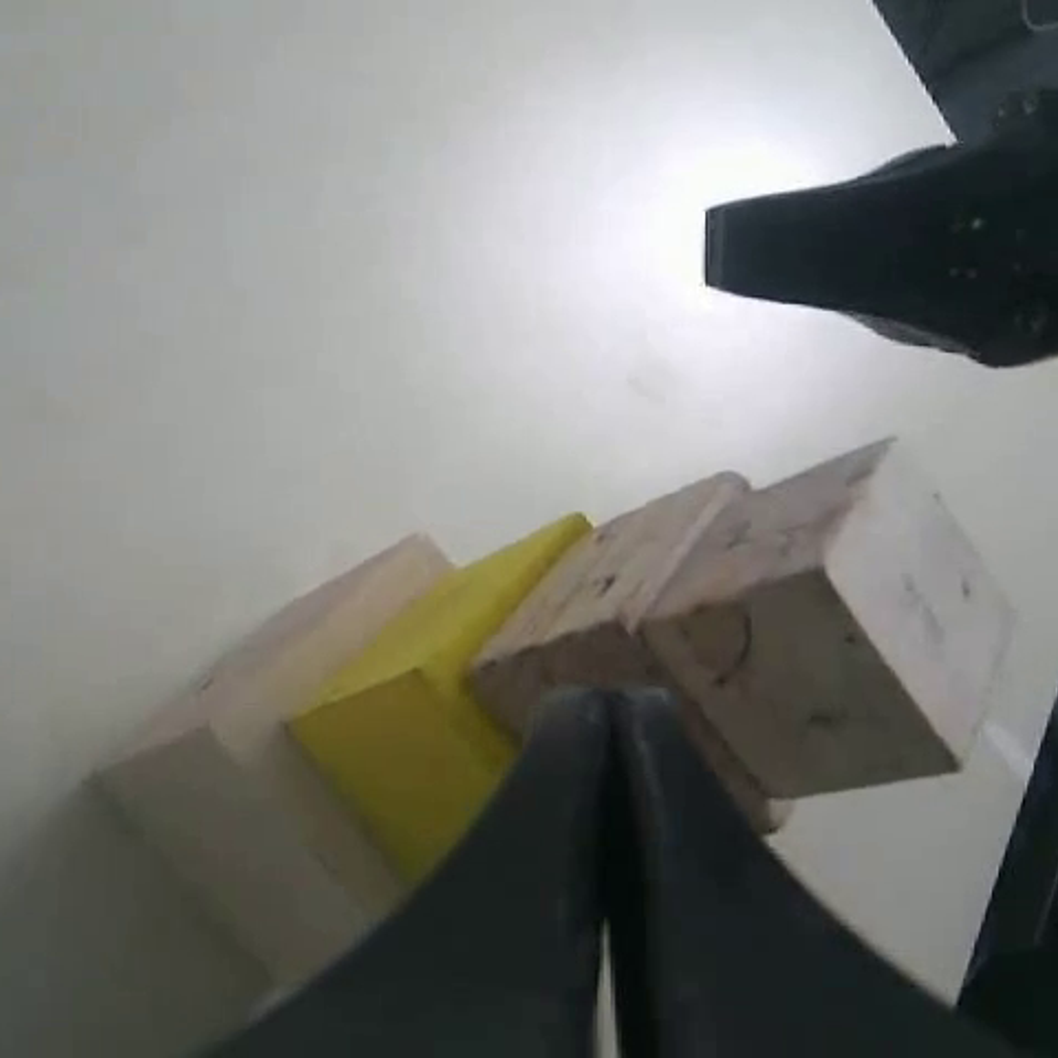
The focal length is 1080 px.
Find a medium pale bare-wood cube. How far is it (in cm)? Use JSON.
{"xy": [834, 622], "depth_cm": 16.0}
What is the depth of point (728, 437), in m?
0.517
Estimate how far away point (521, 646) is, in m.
0.202
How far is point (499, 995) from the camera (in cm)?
6.4
